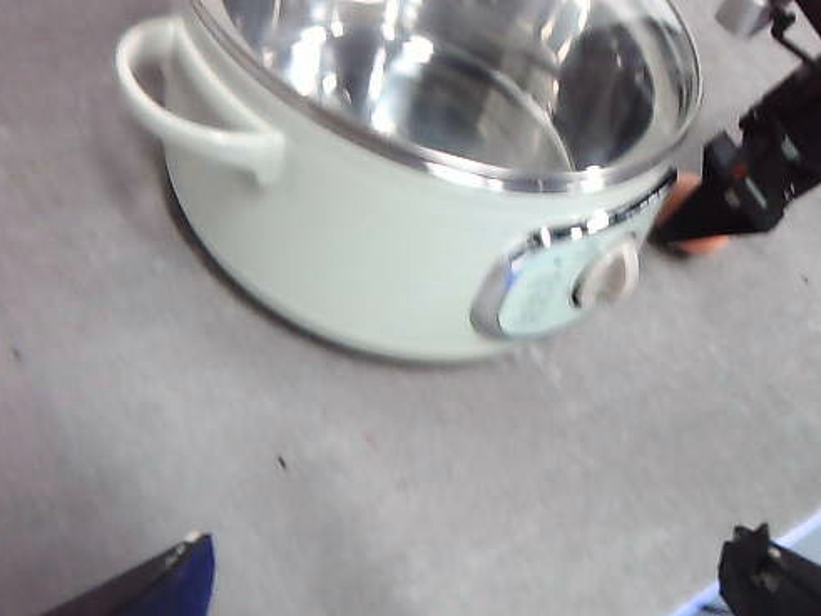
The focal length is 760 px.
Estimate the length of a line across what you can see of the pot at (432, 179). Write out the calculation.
Actual size ≈ 23.1 cm
Edge pixels: (171, 180), (671, 180)
Apparent size = 671 − 171 = 500 px
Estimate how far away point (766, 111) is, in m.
0.41
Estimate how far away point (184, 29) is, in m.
0.29
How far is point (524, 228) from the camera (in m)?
0.30
